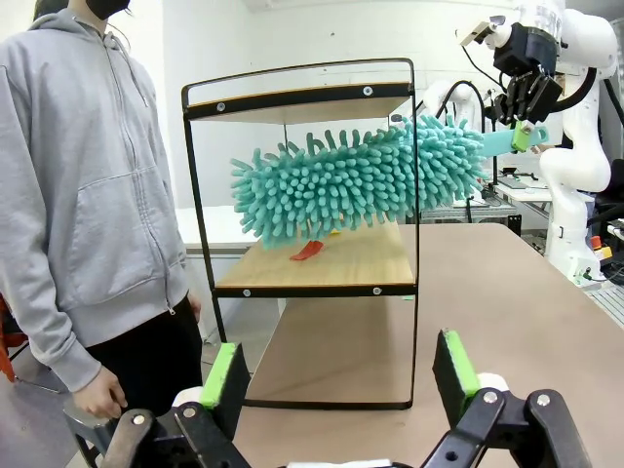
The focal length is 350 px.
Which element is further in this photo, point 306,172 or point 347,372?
point 347,372

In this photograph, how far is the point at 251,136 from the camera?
297.6 cm

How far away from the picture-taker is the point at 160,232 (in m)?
0.607

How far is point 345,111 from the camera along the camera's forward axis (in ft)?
1.132

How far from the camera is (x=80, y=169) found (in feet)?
1.486

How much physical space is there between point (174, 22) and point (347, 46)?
1.969m

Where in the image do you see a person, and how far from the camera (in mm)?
(89,195), 468 mm

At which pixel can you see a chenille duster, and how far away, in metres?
[361, 179], 0.341 metres

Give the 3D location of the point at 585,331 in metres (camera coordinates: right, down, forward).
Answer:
(0.440, 0.149, 0.435)

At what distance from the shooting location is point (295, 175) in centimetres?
33.6

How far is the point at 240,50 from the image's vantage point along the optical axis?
283.7 cm

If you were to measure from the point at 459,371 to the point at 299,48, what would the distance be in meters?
3.683

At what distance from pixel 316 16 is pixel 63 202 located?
3476 mm

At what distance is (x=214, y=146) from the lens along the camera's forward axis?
227.8 cm

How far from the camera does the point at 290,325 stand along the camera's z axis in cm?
57.0

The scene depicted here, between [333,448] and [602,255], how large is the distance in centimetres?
107.4

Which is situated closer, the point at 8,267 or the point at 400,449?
the point at 400,449

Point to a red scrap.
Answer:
[307,250]

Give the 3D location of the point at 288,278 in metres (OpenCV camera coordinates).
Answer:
(-0.024, 0.039, 0.351)

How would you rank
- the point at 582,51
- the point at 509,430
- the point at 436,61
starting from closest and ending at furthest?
the point at 509,430
the point at 582,51
the point at 436,61
